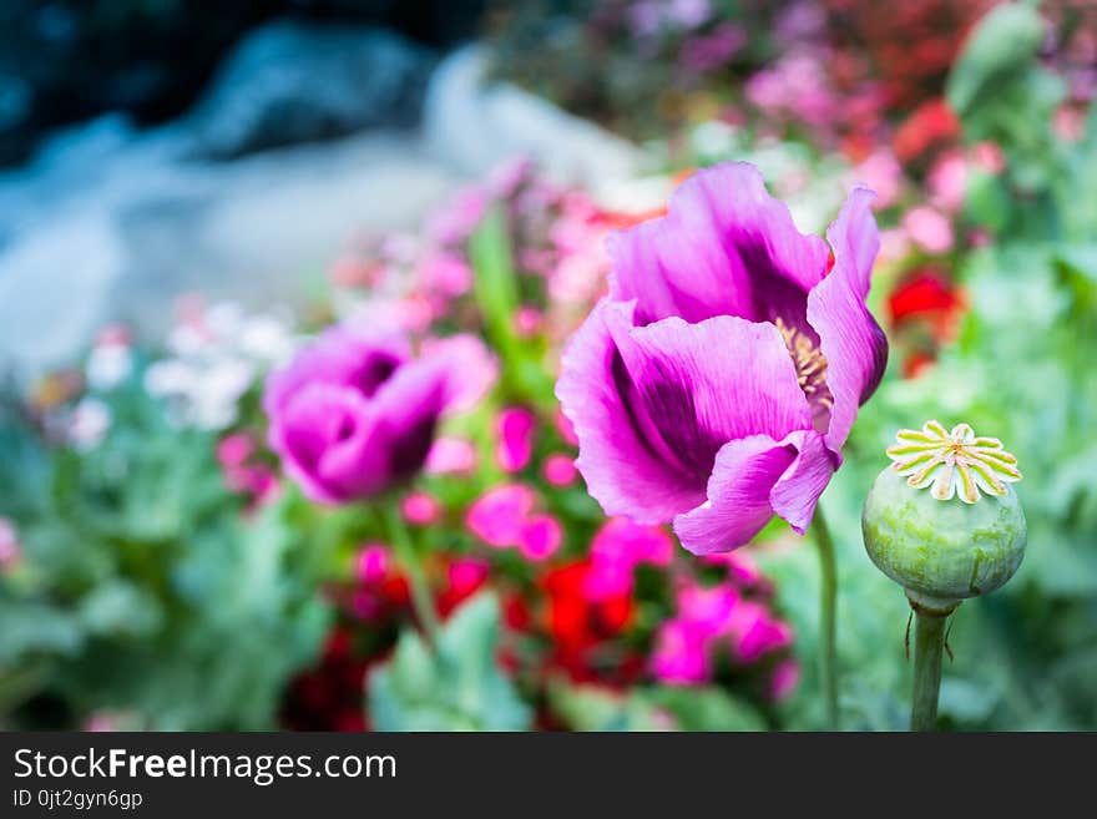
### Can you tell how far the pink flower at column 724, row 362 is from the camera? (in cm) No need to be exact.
approximately 32 centimetres

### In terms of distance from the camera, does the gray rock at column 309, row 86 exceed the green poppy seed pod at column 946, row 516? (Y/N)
Y

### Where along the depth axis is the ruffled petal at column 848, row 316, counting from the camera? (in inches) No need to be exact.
approximately 12 inches

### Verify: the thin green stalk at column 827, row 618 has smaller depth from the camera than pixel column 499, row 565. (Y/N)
Y

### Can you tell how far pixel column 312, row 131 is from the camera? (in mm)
approximately 3367 millimetres

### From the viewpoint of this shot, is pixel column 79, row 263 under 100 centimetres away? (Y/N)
N

